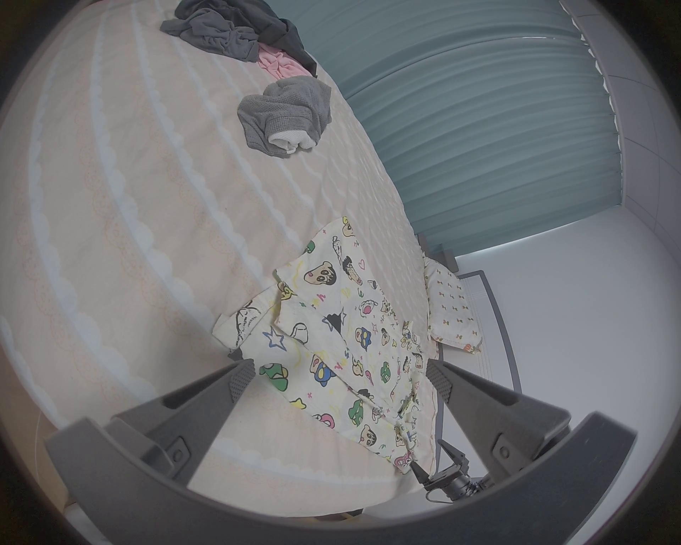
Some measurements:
Operator: Distance of the spot at (237, 223) from camera < 100 mm? Answer yes or no.
Robot: no
Operator: I want to know how far the spot at (477, 219) is from the spot at (214, 339). I need it in millimetres.
Robot: ~1892 mm
Operator: Compare the depth of the spot at (349, 121) and the spot at (477, 219). Which is farther?
Robot: the spot at (477, 219)
